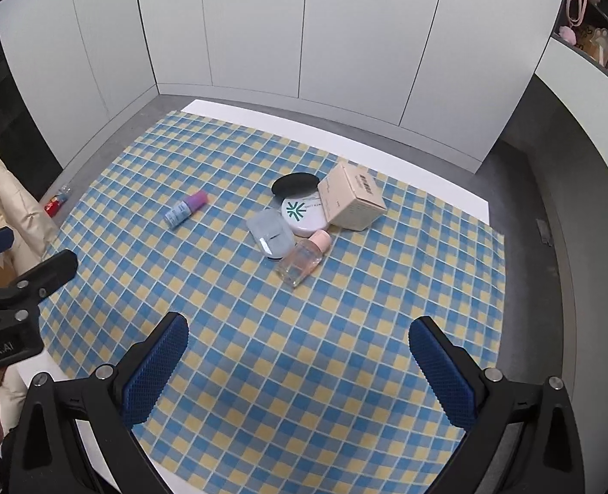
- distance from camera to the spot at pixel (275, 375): 214 millimetres
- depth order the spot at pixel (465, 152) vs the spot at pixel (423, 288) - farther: the spot at pixel (465, 152)
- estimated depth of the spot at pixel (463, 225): 311 millimetres
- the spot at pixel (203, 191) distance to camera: 292 millimetres
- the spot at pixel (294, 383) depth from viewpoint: 212 millimetres
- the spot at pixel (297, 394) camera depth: 207 millimetres
